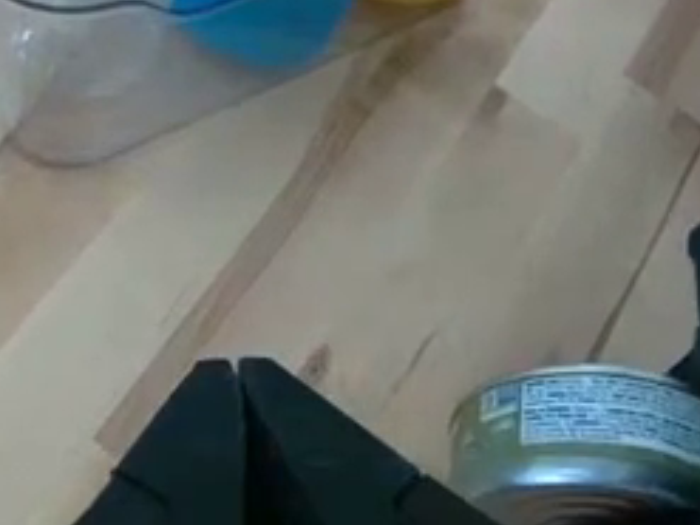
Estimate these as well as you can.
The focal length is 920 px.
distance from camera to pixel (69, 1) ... 28.2 cm
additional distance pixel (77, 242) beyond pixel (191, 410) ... 23.1 cm
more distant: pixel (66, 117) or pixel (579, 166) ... pixel (579, 166)
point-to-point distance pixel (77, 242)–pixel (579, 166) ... 20.8 cm
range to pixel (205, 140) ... 35.4 cm
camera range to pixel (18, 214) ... 31.7 cm
